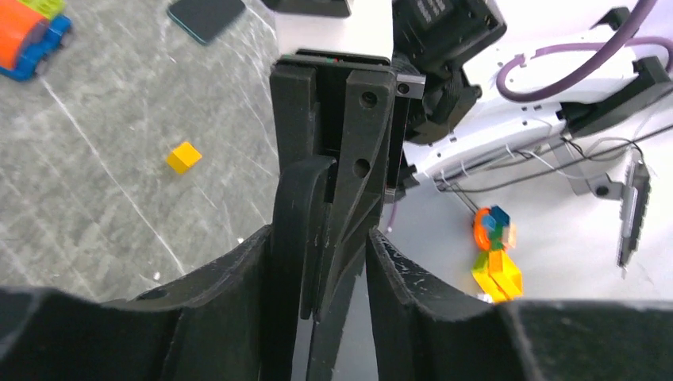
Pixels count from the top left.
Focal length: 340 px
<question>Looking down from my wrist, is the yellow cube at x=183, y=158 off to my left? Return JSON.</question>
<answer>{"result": true}</answer>
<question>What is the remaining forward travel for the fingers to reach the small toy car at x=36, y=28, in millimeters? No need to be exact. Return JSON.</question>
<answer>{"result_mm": 236}</answer>
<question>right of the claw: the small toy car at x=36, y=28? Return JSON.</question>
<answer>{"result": false}</answer>
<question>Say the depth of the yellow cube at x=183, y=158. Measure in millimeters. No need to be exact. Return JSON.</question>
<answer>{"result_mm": 393}</answer>
